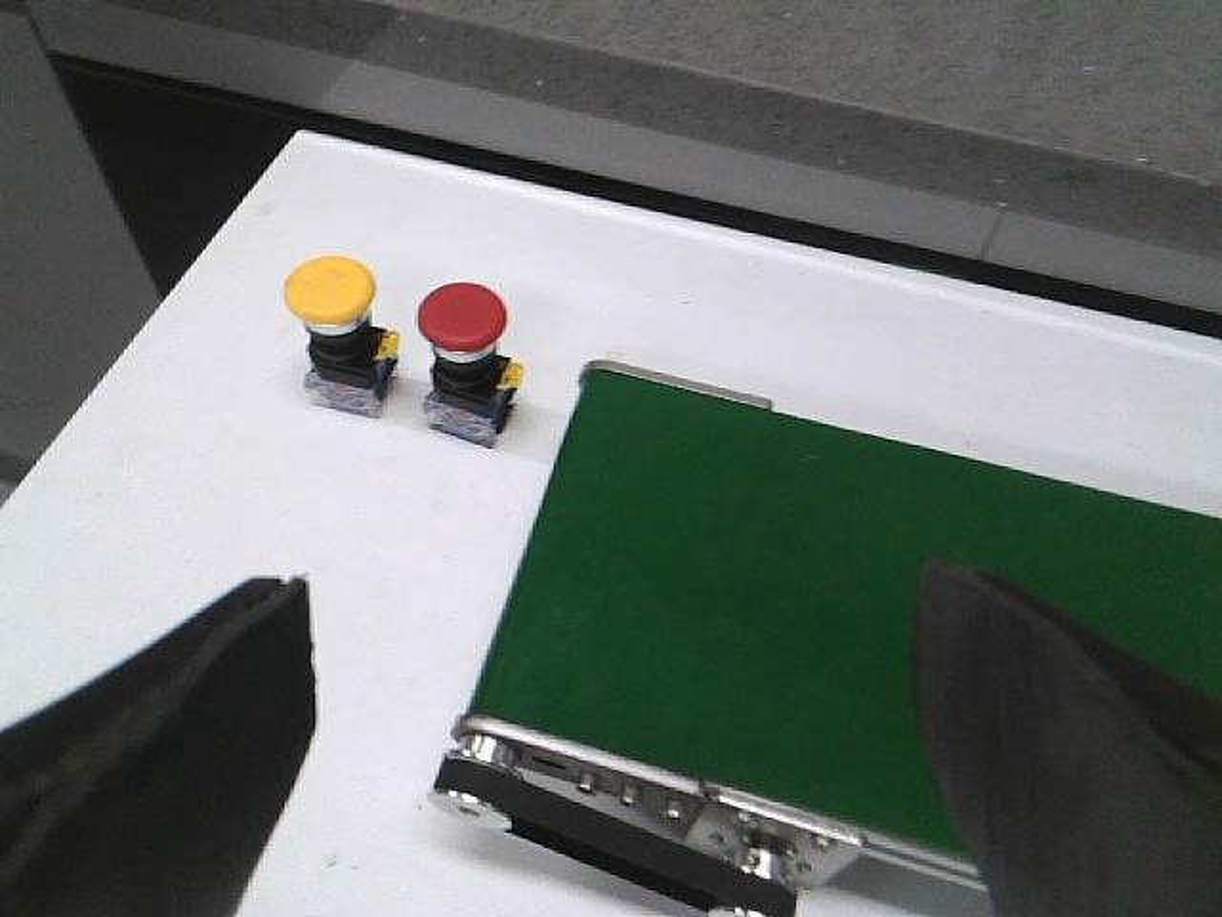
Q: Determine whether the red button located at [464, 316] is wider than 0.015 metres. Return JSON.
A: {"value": true}
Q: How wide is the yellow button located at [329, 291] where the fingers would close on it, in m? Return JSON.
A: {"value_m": 0.037}
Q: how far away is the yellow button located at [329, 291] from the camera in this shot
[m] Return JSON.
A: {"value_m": 0.404}
